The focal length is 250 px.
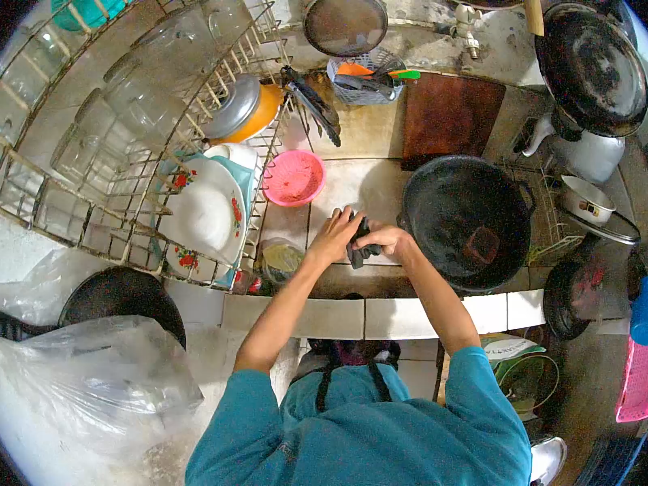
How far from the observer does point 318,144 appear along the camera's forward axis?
83.3 cm

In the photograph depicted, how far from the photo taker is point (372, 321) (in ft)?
1.93

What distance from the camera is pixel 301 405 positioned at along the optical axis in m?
0.45

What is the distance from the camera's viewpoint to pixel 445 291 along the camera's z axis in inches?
15.71

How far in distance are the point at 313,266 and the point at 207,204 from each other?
224mm

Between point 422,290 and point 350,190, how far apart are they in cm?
49.9

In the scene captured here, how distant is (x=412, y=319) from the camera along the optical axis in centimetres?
56.4

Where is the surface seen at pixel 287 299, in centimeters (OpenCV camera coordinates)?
(-6.2, 9.6, 41.5)

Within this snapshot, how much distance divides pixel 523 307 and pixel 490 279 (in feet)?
0.47

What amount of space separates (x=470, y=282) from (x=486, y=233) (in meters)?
0.16

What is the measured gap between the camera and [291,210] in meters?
0.86

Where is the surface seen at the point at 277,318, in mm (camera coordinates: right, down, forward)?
(-78, 125, 393)

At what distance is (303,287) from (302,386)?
296mm

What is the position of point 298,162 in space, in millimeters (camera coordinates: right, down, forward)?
(-91, -288, 853)

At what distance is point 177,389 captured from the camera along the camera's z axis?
0.859ft

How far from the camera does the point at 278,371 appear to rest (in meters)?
1.17

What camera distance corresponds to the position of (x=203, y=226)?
40.5 cm

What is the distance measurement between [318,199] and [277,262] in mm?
260
